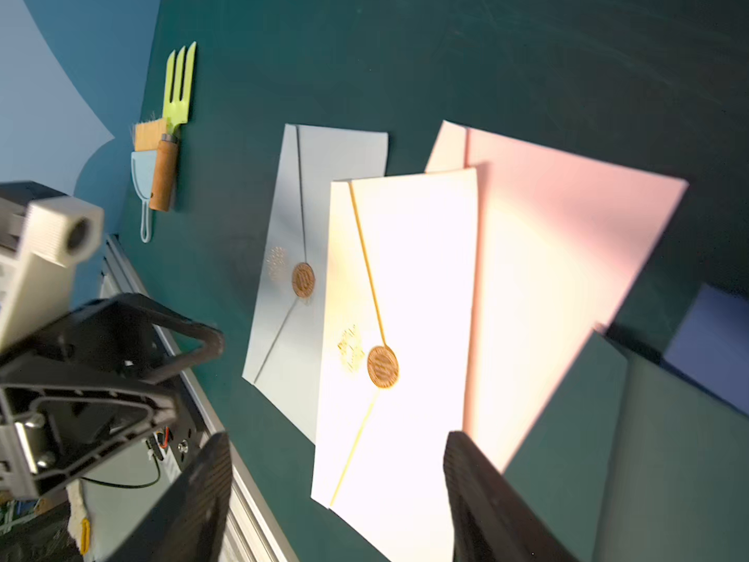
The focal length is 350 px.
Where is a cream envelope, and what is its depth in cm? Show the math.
Pixel: (401, 258)
Edges: (382, 552), (406, 176)
Size in pixels = √((406 − 382)² + (552 − 176)²) = 377 px
Real size ≈ 22.5 cm
Distance from the camera = focal length × real size / size in pixels = 350 × 22.5 / 377 = 20.9 cm
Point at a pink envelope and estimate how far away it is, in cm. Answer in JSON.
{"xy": [575, 217], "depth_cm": 15.9}
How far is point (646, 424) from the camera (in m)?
0.141
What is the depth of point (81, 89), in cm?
51.4
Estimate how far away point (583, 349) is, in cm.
15.7
